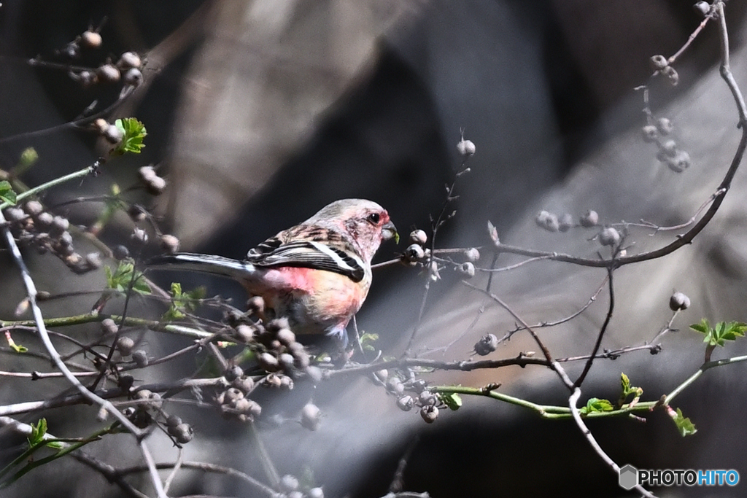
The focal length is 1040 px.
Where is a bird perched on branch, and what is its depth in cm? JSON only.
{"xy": [307, 266], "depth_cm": 58.8}
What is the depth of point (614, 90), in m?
0.827
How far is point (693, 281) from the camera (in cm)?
86.6
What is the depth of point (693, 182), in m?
0.825
